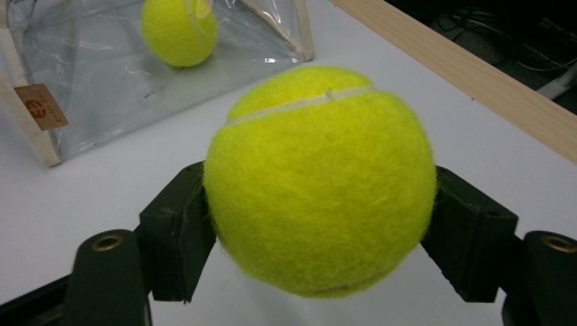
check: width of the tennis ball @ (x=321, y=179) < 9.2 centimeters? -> yep
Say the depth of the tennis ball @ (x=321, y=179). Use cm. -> I'd say 6.3 centimeters.
